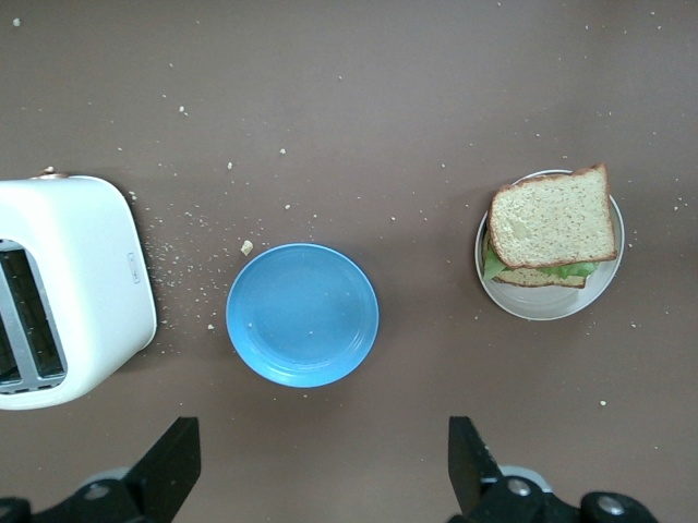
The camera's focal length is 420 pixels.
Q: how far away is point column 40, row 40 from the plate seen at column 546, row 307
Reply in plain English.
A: Around 27.9 inches.
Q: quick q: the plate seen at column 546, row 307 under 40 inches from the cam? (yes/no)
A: Yes.
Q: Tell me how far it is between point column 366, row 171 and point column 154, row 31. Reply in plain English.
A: Around 11.8 inches, point to point.
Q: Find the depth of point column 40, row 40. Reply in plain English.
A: Point column 40, row 40 sits about 19.2 inches away.
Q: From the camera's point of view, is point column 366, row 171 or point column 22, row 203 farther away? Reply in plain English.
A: Point column 366, row 171 is further away.
